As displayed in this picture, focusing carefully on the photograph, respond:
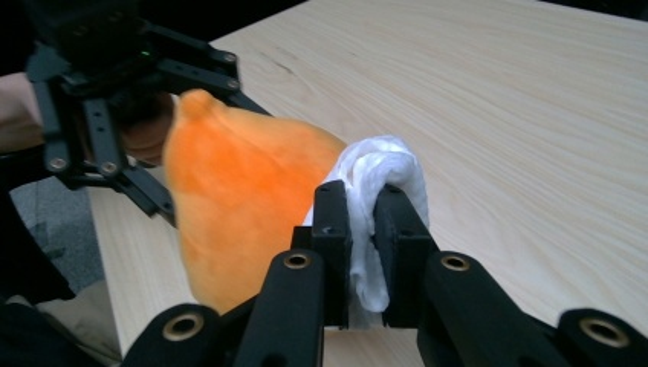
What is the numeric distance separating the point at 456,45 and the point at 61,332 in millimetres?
526

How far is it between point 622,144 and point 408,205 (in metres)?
0.282

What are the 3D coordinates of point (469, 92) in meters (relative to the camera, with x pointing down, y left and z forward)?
(-0.093, -0.150, 0.340)

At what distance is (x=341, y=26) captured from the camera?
19.64 inches

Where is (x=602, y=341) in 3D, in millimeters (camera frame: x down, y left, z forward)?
(24, -43, 50)

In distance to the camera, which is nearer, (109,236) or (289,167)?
(289,167)

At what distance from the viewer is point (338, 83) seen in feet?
1.287

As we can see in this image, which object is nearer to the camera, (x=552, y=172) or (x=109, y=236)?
(x=552, y=172)

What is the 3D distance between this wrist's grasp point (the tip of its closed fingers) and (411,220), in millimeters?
36

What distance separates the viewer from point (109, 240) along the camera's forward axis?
0.282m

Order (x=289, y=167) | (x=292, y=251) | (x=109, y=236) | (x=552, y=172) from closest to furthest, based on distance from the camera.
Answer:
(x=292, y=251)
(x=289, y=167)
(x=552, y=172)
(x=109, y=236)

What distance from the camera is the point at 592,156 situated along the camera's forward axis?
260 mm

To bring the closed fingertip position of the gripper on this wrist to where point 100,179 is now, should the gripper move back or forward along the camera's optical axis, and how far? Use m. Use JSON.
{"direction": "forward", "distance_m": 0.052}

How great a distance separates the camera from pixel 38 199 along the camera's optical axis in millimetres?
1427

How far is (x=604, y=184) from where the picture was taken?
9.49 inches

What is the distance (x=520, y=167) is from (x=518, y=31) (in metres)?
0.240

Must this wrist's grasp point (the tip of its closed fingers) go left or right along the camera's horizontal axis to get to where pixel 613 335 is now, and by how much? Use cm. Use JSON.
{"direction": "right", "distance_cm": 3.7}

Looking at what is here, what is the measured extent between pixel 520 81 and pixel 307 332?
0.374 metres

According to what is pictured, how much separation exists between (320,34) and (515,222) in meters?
0.386

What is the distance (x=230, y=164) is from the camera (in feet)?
0.415

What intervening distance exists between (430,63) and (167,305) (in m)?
0.362

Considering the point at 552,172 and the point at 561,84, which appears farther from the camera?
the point at 561,84

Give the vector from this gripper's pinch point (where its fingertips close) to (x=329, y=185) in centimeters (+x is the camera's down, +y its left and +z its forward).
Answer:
(-0.6, 0.7, -1.7)

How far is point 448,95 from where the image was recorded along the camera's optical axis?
34.2cm

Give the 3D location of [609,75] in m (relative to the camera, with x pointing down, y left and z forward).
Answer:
(-0.105, -0.279, 0.323)

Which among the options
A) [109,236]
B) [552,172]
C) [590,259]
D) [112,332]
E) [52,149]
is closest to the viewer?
[52,149]

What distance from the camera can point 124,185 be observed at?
0.530 feet
